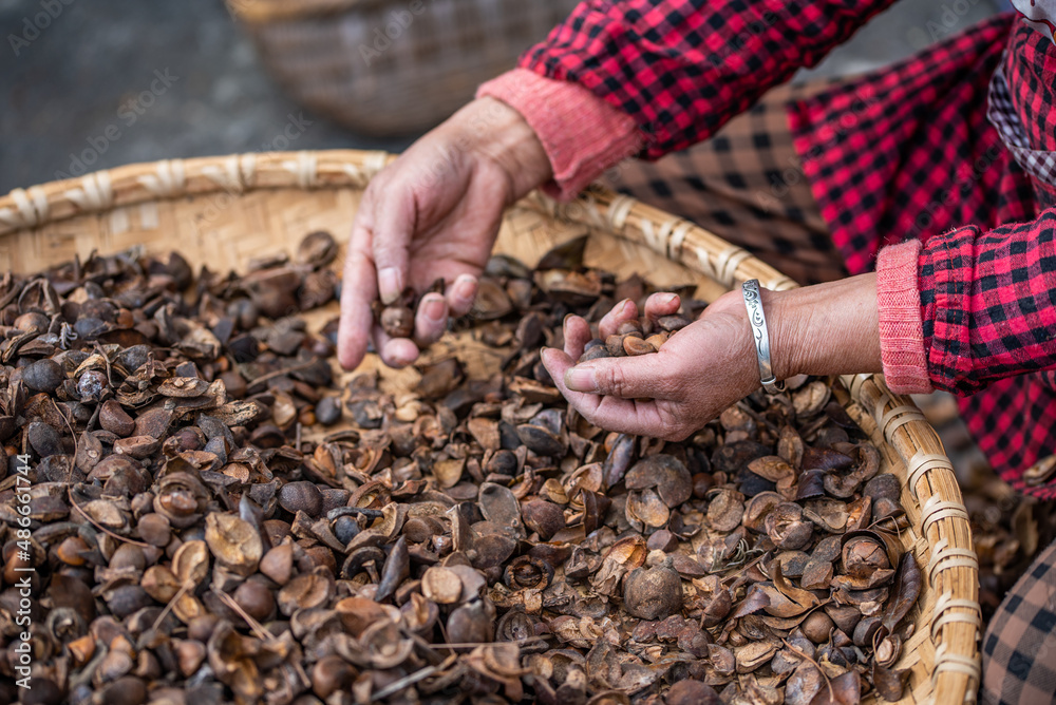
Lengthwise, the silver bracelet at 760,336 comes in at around 6 cm.
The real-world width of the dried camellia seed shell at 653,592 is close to 3 cm.
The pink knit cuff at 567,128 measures 9 cm across.
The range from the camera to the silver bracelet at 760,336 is 55 cm.
